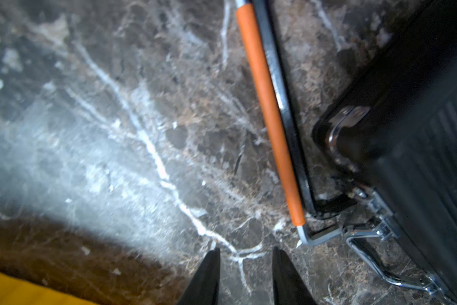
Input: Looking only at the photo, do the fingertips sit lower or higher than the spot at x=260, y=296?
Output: higher
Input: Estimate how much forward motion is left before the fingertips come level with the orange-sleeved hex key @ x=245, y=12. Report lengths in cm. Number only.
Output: 7.0
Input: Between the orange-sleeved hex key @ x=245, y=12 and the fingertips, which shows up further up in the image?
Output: the orange-sleeved hex key @ x=245, y=12
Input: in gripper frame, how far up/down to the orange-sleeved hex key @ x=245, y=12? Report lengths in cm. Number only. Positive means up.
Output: 11.4
